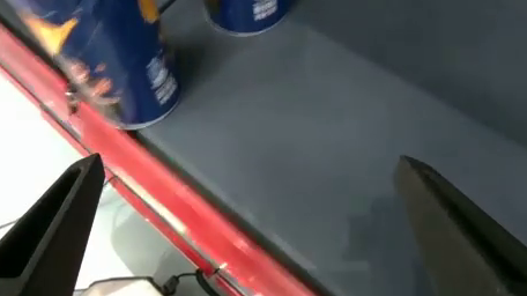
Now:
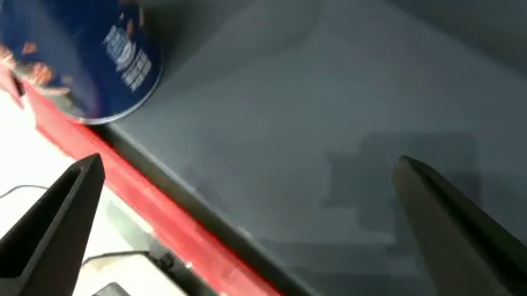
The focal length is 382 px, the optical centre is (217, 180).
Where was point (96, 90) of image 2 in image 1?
[134, 103]
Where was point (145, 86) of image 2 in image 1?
[169, 103]
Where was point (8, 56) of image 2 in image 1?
[83, 73]
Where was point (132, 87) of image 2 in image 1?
[160, 102]
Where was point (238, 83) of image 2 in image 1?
[239, 104]
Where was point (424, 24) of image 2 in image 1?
[377, 66]
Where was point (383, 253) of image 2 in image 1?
[341, 226]
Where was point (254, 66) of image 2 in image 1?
[251, 92]
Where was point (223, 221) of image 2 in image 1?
[224, 201]
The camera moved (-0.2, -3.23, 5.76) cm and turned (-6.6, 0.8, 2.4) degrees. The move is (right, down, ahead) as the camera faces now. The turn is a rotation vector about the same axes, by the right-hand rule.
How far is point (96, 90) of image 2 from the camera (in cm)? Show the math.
Same point in image 1: (134, 103)
Lens distortion: small
Corrected for the turn = (134, 103) rotated by (6.6, -0.8, -2.4) degrees = (122, 59)
Disparity in y = 59 - 90 = -31 px
Pixels from centre = 59 - 180 = -121 px
Depth = (focal length * move down - pixels from centre * move ahead) / disparity = (382 * (-3.23) - (-121) * 5.76) / (-31) = (-1233.86 - (-696.96)) / (-31) = -536.9 / (-31) = 17.3 cm
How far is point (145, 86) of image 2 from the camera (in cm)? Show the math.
Same point in image 1: (169, 103)
Lens distortion: small
Corrected for the turn = (169, 103) rotated by (6.6, -0.8, -2.4) degrees = (158, 58)
Disparity in y = 58 - 86 = -28 px
Pixels from centre = 58 - 180 = -122 px
Depth = (focal length * move down - pixels from centre * move ahead) / disparity = (382 * (-3.23) - (-122) * 5.76) / (-28) = (-1233.86 - (-702.72)) / (-28) = -531.14 / (-28) = 19.0 cm
